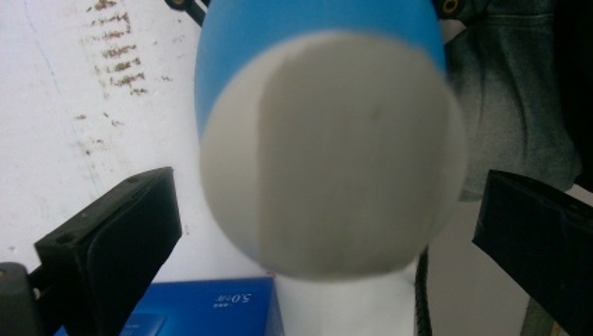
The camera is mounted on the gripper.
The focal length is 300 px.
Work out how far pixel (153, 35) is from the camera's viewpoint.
23.6 centimeters.

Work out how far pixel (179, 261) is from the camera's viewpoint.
30.8 centimeters.

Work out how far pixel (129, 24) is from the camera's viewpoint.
23.3 centimeters.

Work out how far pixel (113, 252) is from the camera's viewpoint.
6.4 centimeters.

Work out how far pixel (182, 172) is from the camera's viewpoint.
27.5 centimeters.

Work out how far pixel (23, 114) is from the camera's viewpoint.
26.2 centimeters.

